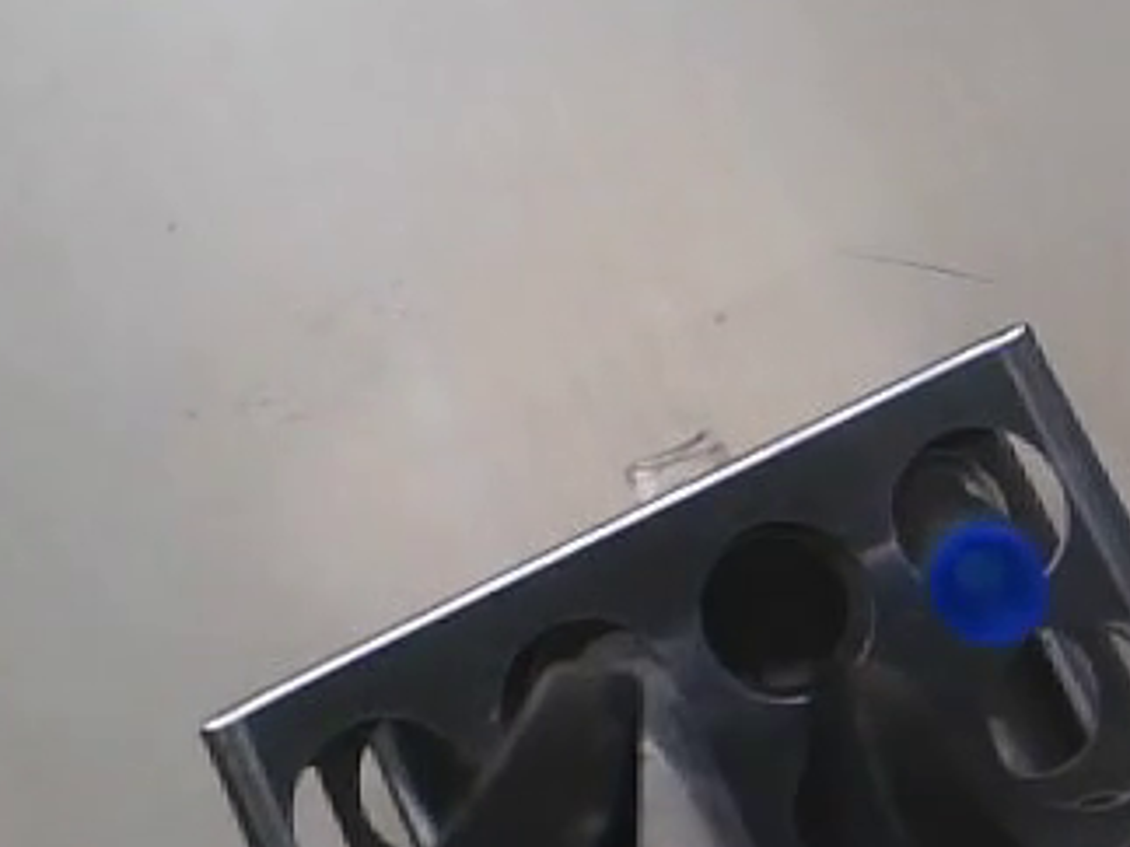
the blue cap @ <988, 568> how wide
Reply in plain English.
Just about 12mm.
